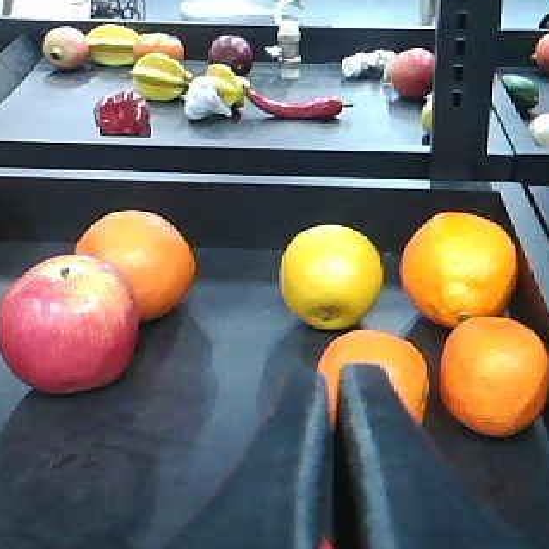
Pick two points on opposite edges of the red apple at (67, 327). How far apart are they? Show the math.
True size ~ 9.6 cm
Edges: (67, 255), (67, 393)
Size in the image = 393 - 255 = 138 px
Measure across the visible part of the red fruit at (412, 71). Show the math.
True size ~ 7.6 cm
Edges: (412, 49), (412, 97)
Size in the image = 97 - 49 = 48 px
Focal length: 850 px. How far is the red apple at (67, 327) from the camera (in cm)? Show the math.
Depth = focal length * true size / size in the image = 850 * 9.6 / 138 = 59.1 cm
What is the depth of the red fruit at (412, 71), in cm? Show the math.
Depth = focal length * true size / size in the image = 850 * 7.6 / 48 = 134.6 cm
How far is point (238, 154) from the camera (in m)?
0.921
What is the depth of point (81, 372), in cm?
57.4
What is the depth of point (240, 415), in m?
0.586
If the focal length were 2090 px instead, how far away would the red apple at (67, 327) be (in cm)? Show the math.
Depth = focal length * true size / size in the image = 2090 * 9.6 / 138 = 145.4 cm
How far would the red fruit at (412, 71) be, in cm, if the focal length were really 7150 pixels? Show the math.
Depth = focal length * true size / size in the image = 7150 * 7.6 / 48 = 1132.1 cm
